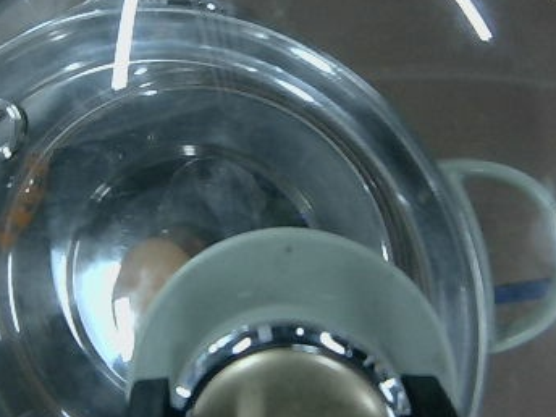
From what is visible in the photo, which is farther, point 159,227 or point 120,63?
point 159,227

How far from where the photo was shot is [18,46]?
20.6cm

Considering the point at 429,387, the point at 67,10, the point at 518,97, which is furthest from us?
the point at 518,97

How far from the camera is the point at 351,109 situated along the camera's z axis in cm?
22.8

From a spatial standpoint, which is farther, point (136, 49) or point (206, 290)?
point (136, 49)

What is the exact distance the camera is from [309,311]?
0.514ft

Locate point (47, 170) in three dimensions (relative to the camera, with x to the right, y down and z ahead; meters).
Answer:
(-0.071, -0.012, 0.228)

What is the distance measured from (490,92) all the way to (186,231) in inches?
8.44

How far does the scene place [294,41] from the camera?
0.225 metres

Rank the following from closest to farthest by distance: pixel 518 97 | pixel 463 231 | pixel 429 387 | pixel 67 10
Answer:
1. pixel 429 387
2. pixel 67 10
3. pixel 463 231
4. pixel 518 97

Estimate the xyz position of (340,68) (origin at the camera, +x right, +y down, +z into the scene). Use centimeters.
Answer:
(1.9, -4.2, 22.7)

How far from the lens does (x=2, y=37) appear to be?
0.667 feet

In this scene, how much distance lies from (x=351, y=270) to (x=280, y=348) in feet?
0.098

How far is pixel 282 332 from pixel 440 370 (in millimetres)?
41

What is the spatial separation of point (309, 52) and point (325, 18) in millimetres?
170

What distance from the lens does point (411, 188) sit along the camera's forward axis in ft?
0.771

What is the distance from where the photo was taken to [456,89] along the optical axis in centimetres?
39.8

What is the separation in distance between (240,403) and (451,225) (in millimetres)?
118

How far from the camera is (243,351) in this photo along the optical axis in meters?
0.145

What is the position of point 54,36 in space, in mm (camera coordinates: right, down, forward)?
(-64, -49, 210)

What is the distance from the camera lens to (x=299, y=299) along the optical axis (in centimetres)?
16.3

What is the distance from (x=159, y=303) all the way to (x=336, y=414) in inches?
1.84

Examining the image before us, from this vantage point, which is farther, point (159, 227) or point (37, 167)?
point (159, 227)
